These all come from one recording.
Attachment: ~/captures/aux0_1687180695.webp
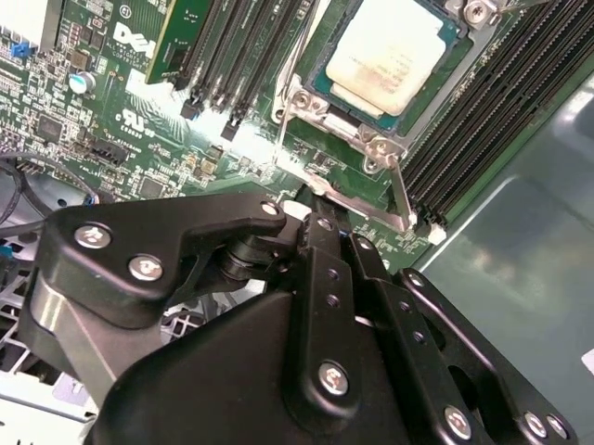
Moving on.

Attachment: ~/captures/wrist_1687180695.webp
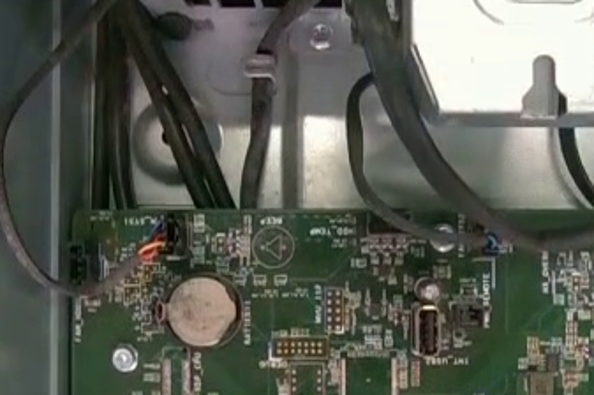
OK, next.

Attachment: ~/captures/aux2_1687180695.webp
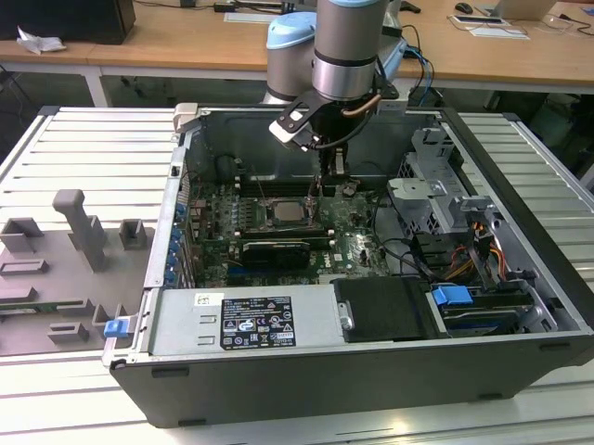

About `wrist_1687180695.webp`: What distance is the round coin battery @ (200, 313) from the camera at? About 20.2 centimeters from the camera.
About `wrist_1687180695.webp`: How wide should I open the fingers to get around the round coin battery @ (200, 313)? I'd estimate 2.2 centimeters.
